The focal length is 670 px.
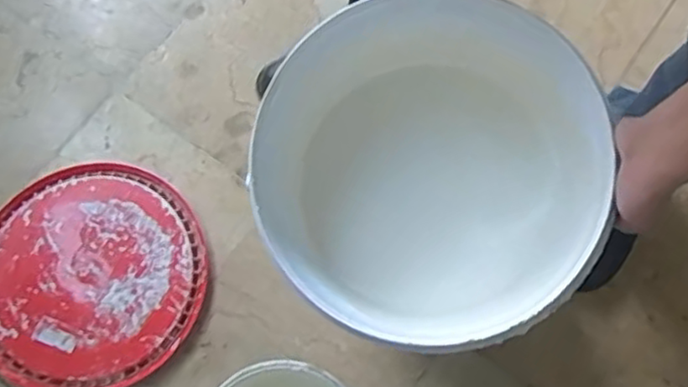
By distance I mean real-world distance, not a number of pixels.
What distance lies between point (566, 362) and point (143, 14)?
0.80 metres

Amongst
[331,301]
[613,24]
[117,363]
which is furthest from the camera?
[613,24]

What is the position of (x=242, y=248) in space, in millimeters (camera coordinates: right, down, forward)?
(-141, 76, 929)

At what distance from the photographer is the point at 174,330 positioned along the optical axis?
87.7 cm

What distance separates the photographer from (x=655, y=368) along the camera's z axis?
0.90 metres

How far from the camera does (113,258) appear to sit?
892 mm

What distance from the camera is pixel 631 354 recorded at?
0.91 meters

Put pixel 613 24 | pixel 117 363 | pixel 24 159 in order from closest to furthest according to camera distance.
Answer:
pixel 117 363, pixel 24 159, pixel 613 24

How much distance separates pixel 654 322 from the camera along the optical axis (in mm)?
922

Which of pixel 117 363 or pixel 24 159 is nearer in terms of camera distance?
pixel 117 363

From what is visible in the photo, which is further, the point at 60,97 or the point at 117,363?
the point at 60,97

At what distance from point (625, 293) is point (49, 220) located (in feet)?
2.60

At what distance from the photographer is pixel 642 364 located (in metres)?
0.90

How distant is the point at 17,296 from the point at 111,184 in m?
0.19

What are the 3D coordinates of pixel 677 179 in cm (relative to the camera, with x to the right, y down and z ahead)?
(23.2, -1.0, 47.3)

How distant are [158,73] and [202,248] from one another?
0.29m

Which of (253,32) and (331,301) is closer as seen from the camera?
(331,301)

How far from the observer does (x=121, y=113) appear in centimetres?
98.4

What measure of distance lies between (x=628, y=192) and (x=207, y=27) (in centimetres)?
72.4

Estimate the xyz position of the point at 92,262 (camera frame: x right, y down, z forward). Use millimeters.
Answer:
(-335, 92, 888)

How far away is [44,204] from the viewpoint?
0.91 metres

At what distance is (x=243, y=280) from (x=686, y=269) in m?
0.62

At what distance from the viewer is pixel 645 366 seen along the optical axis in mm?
902
